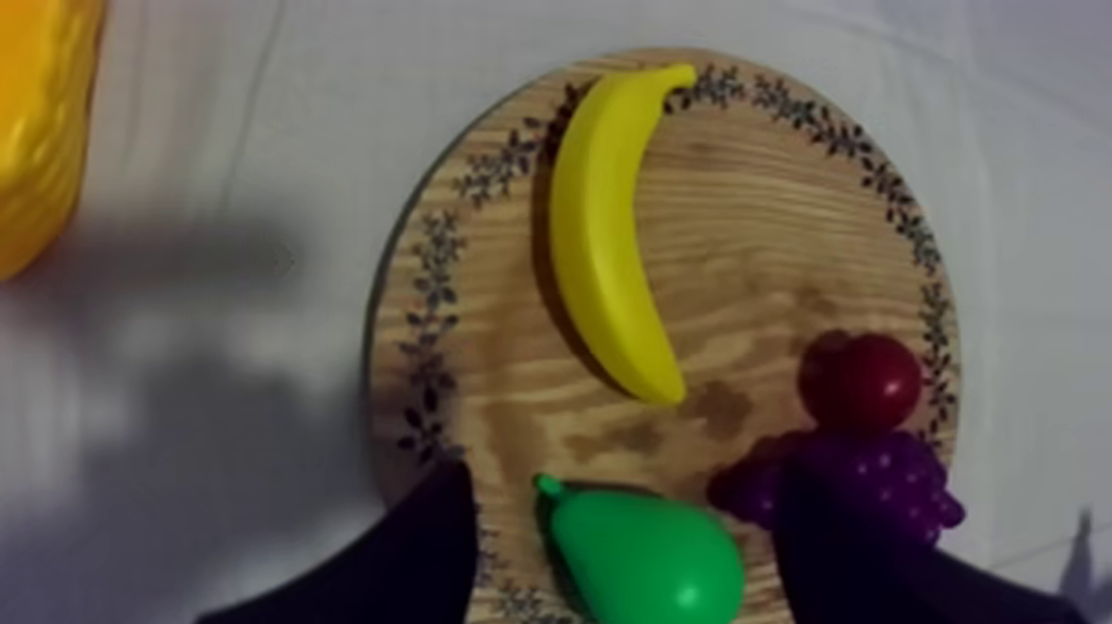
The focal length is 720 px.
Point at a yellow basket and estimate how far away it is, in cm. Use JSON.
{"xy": [48, 28], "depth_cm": 14.7}
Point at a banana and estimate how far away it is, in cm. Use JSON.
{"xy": [595, 253], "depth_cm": 28.0}
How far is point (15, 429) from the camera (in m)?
0.225
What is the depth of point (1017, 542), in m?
0.436
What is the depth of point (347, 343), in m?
0.285
